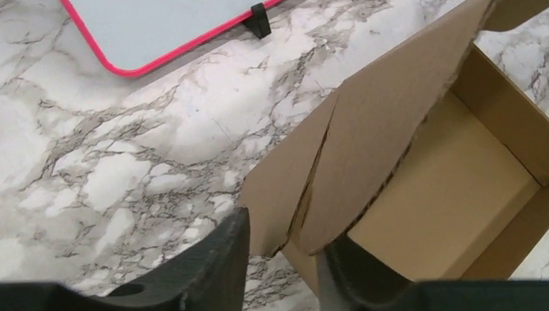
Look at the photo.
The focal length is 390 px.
- Need to know the nearer one: the surface at x=358, y=233 or the surface at x=421, y=301.
- the surface at x=421, y=301
- How far away from the viewer does the surface at x=406, y=268 sit? Give it in cm. Roughly is fine.
- around 34 cm
- Please report the distance between the lens and the surface at x=91, y=17. Give it in cm. Roughly is fine.
- around 32 cm
